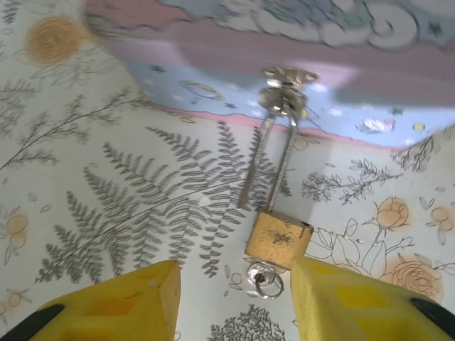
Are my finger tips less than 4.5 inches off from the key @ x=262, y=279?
yes

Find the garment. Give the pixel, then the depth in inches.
no garment in view

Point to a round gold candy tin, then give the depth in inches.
not in the image

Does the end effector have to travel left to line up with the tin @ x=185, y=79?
yes

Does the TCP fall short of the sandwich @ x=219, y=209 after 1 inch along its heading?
no sandwich visible

